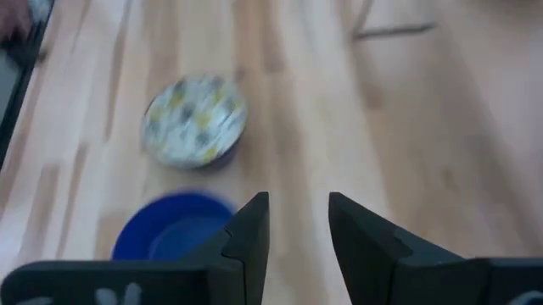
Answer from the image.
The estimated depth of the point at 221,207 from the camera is 275 mm.
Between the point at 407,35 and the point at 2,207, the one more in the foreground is the point at 2,207.
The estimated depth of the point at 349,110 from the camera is 387 mm.
